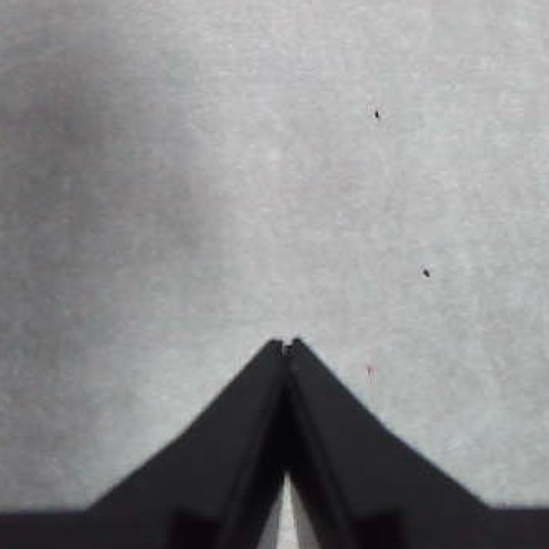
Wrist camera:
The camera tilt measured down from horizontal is 70°.
